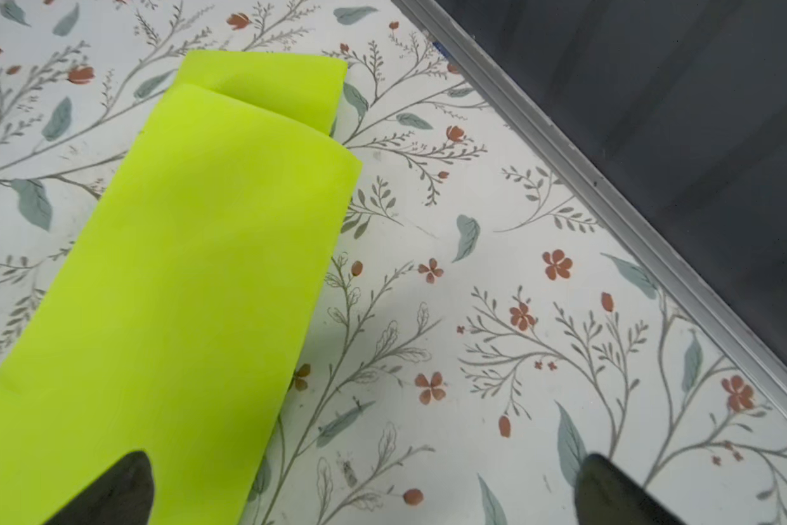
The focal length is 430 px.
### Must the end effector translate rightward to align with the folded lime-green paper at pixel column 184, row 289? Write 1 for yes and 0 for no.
0

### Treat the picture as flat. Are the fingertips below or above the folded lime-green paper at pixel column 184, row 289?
below

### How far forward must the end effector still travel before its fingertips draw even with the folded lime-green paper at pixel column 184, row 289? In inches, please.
4.0 inches

